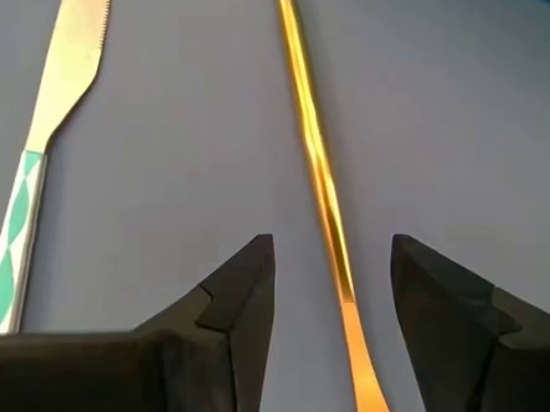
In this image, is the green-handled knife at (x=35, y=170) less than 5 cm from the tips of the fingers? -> nope
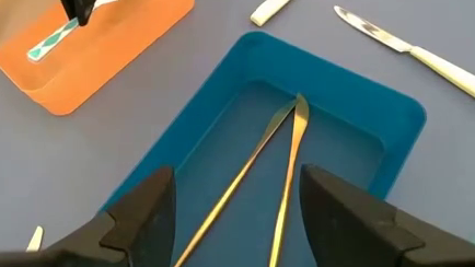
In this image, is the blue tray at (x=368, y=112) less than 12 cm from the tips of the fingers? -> nope
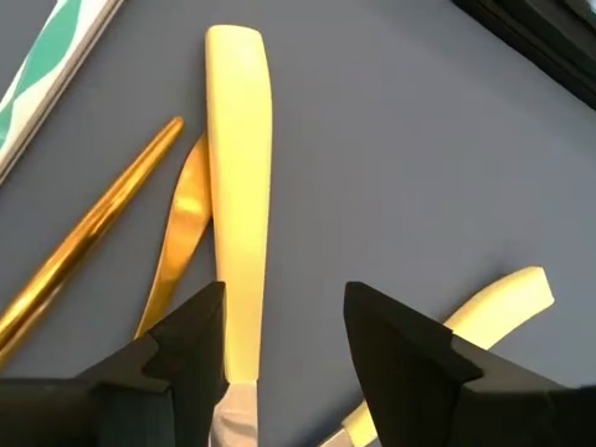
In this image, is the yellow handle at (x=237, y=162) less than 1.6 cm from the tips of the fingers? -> nope
